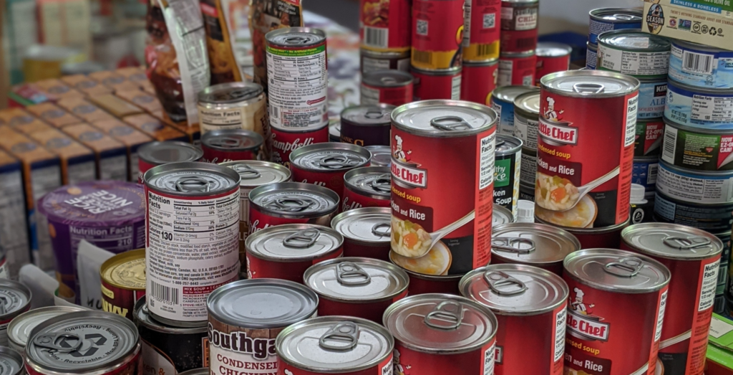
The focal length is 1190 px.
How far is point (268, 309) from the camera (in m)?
0.734
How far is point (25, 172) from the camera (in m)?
1.226
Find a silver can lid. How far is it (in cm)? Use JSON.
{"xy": [439, 323], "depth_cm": 72.6}
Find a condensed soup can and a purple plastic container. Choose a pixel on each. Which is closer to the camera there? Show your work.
Condensed soup can: pixel (195, 230), depth ≈ 79.3 cm
Purple plastic container: pixel (92, 221), depth ≈ 107.7 cm
Comparison: 79.3 < 107.7
Closer: condensed soup can
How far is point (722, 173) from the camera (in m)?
0.926
